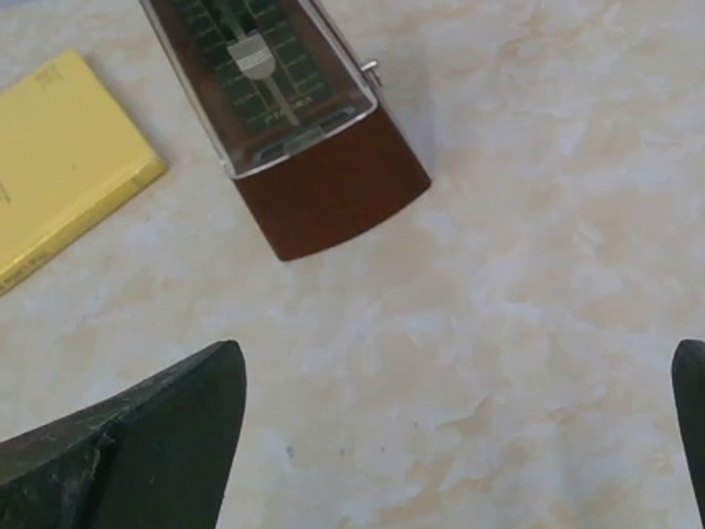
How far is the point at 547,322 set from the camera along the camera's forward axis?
1.073ft

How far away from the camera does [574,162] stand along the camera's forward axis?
365 millimetres

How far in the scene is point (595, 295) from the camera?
0.324m

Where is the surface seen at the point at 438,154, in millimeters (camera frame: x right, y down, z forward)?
(49, -62, 398)

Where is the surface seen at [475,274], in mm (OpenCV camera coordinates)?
(62, 5, 353)

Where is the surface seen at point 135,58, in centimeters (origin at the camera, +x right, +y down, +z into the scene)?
(-14.9, -14.5, 53.2)

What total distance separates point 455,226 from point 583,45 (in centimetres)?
14.0

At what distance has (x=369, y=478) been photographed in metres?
0.322

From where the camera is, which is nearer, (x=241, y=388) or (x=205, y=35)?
(x=241, y=388)

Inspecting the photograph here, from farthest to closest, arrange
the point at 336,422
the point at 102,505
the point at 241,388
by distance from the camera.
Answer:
the point at 336,422 > the point at 241,388 > the point at 102,505

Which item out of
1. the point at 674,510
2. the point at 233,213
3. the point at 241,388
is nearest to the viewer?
the point at 241,388

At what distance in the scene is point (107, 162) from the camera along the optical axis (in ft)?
1.519

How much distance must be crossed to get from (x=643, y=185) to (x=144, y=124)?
12.64 inches

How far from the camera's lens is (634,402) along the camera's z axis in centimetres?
29.5

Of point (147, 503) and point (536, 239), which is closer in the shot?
point (147, 503)

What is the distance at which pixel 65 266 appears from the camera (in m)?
0.452

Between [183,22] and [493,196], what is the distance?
0.170 meters

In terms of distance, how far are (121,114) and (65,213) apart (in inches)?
2.92

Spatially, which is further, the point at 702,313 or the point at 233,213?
the point at 233,213

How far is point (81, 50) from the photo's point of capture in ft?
1.828

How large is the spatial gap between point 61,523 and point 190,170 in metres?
0.384

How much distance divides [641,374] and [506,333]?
0.214 feet

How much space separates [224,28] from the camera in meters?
0.303
